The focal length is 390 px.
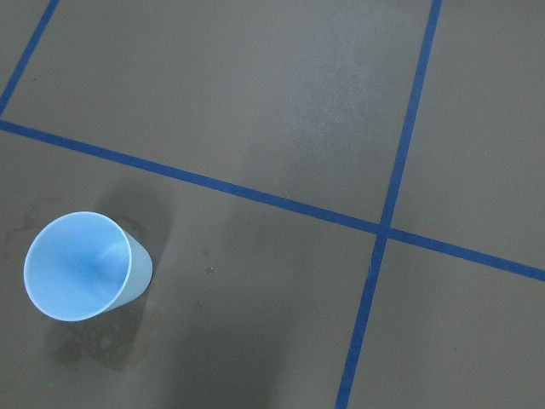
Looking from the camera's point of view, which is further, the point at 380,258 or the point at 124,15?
the point at 124,15

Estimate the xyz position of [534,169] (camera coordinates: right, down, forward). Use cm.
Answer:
(25.1, -3.2, 37.5)

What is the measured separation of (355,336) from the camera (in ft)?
1.128

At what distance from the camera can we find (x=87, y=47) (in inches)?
15.95

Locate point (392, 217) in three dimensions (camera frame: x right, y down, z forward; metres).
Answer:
(0.112, 0.014, 0.366)

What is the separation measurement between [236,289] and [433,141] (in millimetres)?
235

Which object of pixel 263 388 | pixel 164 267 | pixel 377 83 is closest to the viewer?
pixel 263 388

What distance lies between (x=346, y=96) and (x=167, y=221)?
8.37 inches

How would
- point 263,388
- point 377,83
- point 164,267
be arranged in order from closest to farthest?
1. point 263,388
2. point 164,267
3. point 377,83

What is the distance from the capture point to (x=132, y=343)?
1.121 feet

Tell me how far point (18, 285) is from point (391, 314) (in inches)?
13.23

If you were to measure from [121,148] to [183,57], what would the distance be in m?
0.113

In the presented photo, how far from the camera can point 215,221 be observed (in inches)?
14.41

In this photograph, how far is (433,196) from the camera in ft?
1.214

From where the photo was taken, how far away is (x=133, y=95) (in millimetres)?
393

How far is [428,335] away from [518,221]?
0.446ft

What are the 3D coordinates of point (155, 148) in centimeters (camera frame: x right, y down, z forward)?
(-11.4, -5.3, 38.1)

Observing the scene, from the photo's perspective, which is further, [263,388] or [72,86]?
[72,86]

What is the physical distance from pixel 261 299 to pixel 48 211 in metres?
0.216

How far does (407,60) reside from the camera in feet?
1.314

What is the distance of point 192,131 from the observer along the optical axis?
1.263ft

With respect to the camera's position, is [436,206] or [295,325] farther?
[436,206]

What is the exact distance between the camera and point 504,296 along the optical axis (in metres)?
0.350
